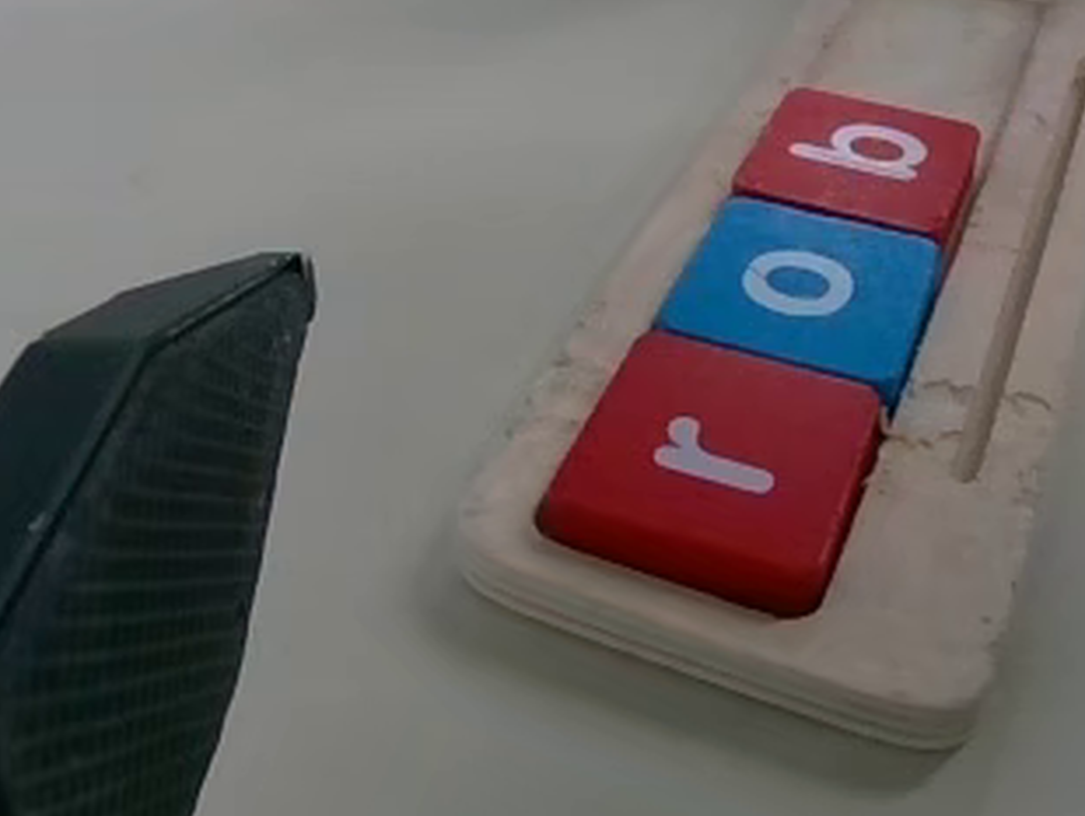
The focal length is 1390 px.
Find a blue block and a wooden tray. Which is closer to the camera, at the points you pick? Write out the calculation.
Blue block: pixel (810, 288), depth: about 17.2 cm
Wooden tray: pixel (1020, 57), depth: about 23.7 cm
Depths: 17.2 < 23.7
Closer: blue block
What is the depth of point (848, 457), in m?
0.149
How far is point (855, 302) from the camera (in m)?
0.170
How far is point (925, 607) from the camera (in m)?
0.139
